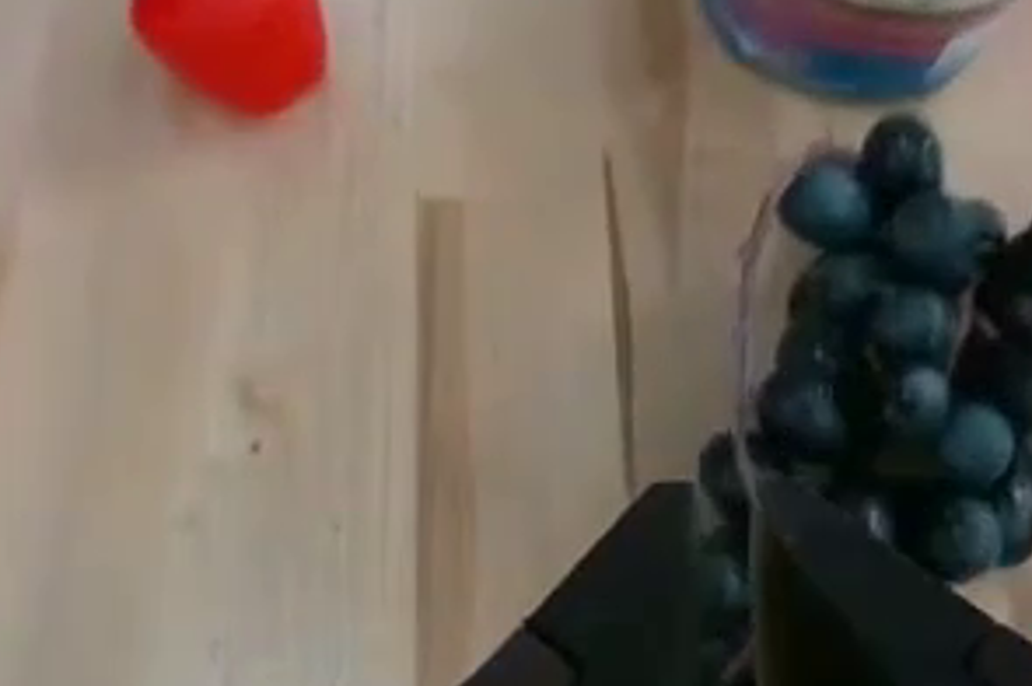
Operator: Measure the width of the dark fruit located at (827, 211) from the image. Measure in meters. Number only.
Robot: 0.020
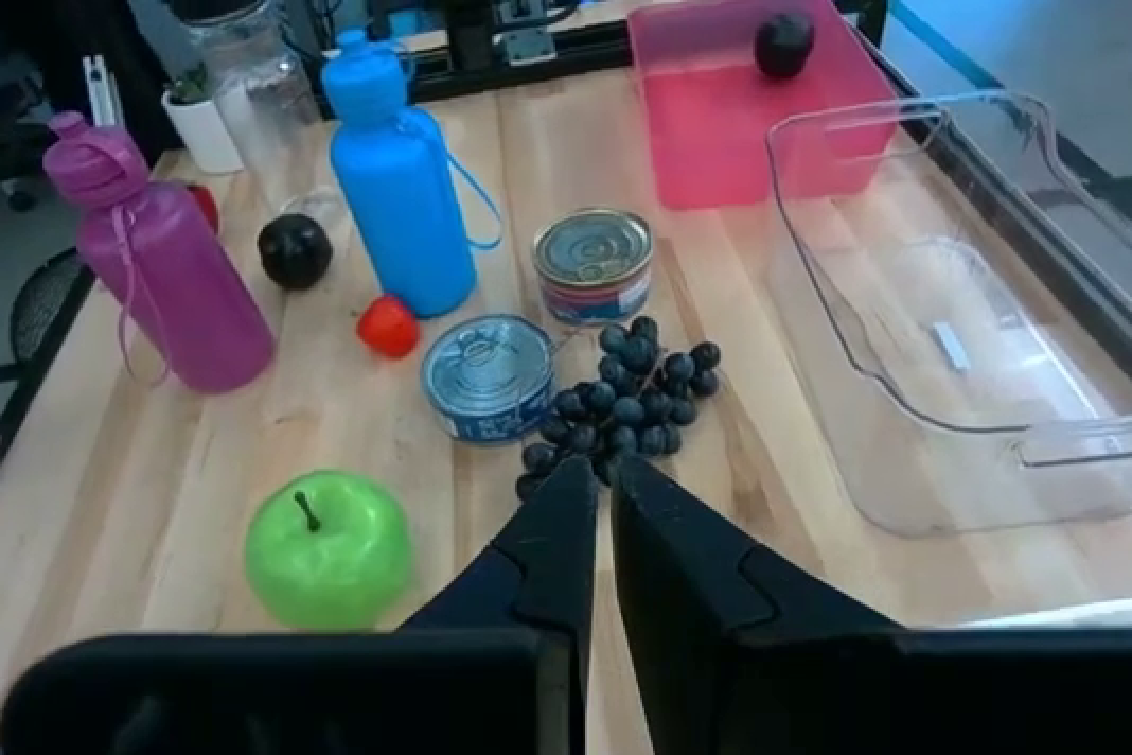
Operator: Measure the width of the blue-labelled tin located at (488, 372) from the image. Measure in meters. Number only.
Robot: 0.081
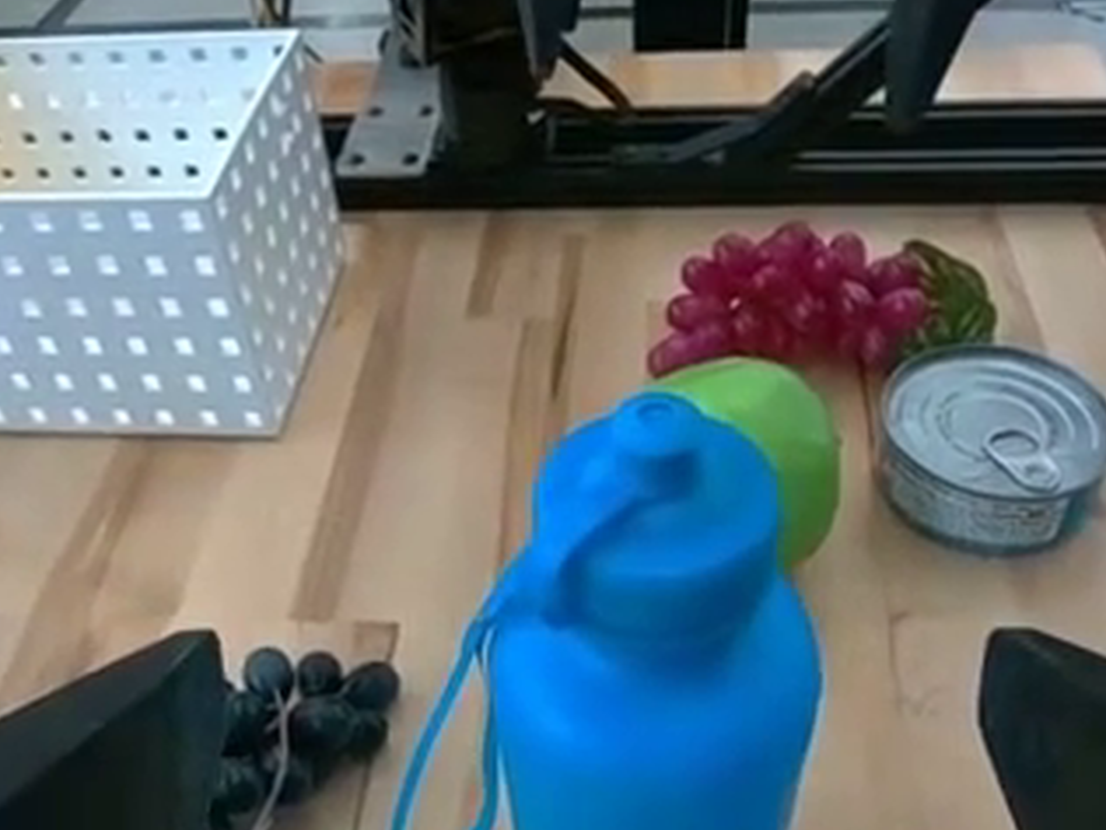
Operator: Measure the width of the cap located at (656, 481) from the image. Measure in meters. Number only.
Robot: 0.046
